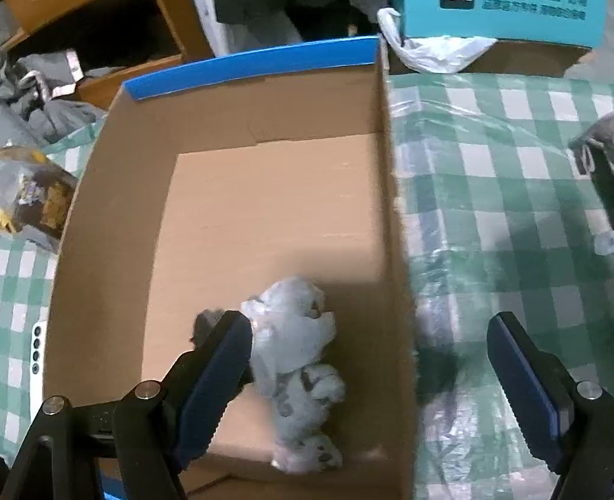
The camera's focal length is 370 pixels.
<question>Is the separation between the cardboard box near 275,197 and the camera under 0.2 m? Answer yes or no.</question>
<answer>No.</answer>
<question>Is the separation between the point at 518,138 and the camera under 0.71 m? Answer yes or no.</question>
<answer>Yes.</answer>
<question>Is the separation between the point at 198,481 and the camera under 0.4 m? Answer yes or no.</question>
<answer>Yes.</answer>
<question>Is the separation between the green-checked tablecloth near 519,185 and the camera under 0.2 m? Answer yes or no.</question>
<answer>No.</answer>
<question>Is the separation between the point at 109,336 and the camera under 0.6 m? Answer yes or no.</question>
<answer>Yes.</answer>
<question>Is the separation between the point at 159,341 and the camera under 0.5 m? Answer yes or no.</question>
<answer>Yes.</answer>
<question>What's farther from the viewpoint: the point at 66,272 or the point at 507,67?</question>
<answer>The point at 507,67.</answer>
